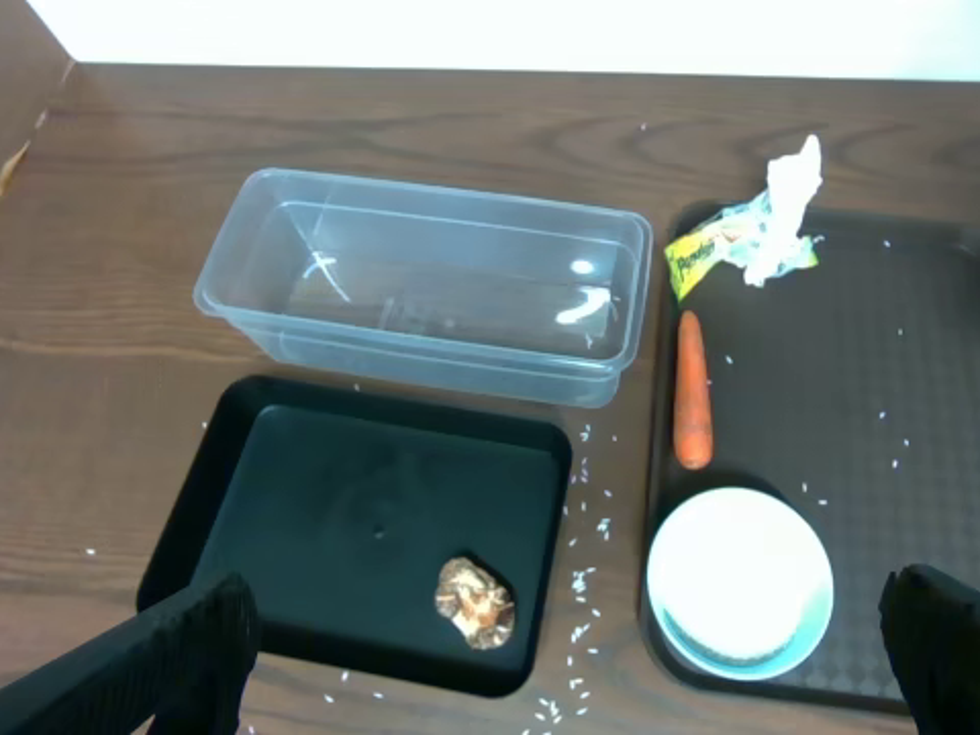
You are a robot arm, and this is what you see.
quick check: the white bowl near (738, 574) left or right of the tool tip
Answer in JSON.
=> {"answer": "right"}
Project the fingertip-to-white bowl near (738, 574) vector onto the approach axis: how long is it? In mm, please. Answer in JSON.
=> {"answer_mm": 278}
